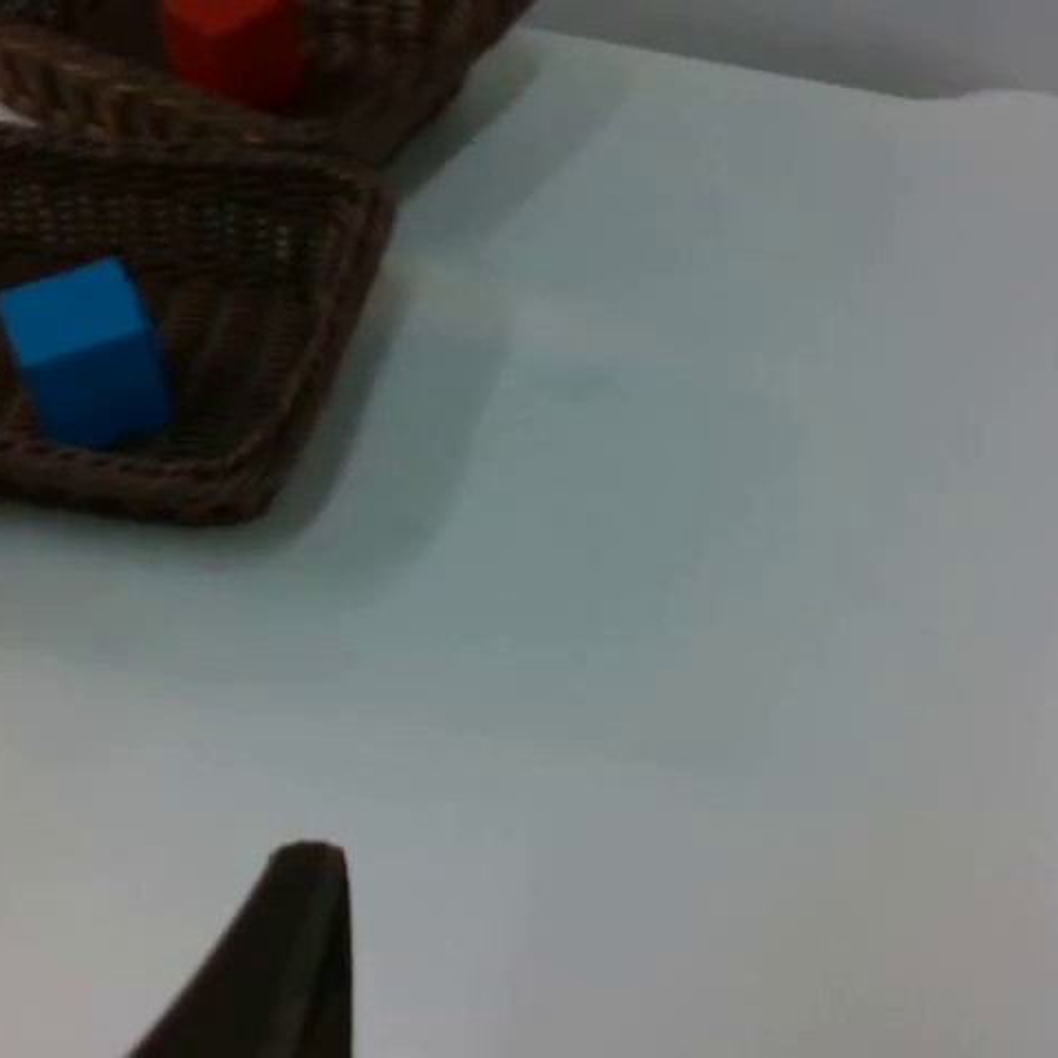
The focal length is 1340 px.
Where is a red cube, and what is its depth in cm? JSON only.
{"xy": [236, 49], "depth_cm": 65.7}
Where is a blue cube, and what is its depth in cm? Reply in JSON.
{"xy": [80, 329], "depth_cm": 51.5}
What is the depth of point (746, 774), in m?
0.447
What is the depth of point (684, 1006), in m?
0.397
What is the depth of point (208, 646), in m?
0.493
